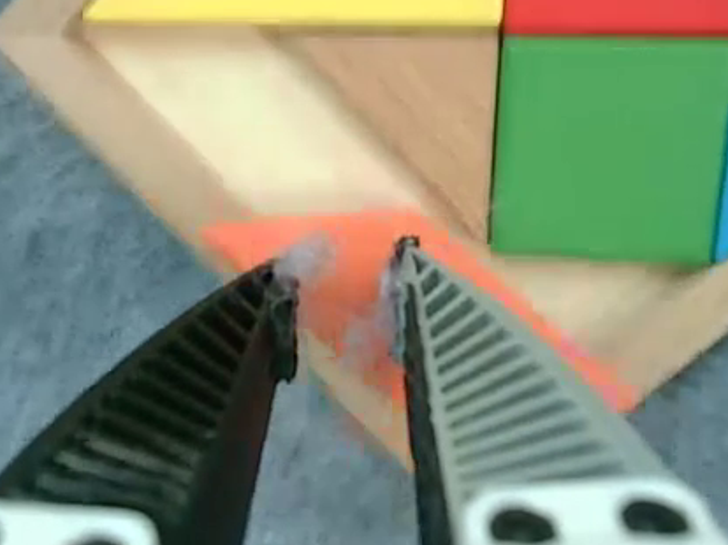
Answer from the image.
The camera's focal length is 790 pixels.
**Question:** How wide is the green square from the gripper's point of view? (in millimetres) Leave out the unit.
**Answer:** 34

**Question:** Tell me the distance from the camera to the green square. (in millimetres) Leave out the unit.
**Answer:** 122

